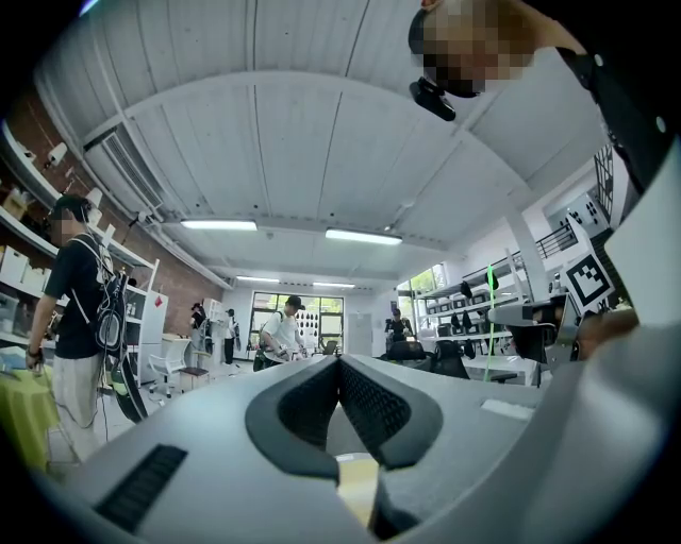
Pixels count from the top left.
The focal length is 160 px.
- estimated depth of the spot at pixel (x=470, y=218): 238.2cm
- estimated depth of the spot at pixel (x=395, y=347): 148.0cm
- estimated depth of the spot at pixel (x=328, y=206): 235.2cm
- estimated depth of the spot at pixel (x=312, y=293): 603.3cm
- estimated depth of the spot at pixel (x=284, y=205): 229.0cm
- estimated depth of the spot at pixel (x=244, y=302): 527.3cm
